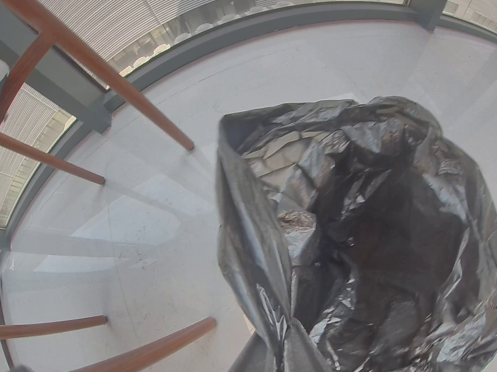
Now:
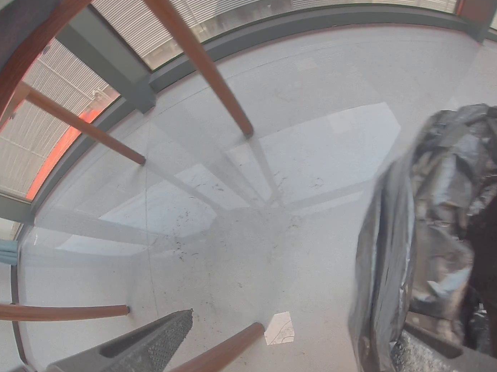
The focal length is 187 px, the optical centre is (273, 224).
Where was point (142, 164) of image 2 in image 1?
[102, 184]
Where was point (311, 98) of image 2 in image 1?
[247, 109]
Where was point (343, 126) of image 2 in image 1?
hidden
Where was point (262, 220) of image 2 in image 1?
[206, 227]
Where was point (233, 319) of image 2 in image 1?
[191, 316]
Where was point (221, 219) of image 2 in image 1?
[172, 230]
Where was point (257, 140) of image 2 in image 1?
[199, 154]
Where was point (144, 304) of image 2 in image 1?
[119, 312]
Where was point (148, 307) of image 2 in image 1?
[122, 315]
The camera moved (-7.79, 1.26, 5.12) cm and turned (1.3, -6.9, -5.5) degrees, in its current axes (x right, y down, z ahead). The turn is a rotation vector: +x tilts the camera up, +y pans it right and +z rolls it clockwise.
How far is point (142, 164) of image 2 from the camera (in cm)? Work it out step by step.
Same point in image 1: (102, 184)
Lens distortion: too large to triangulate
Depth ≈ 47.8 cm
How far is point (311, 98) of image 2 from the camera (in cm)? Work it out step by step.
Same point in image 1: (247, 109)
Lens distortion: too large to triangulate
Depth ≈ 39.4 cm
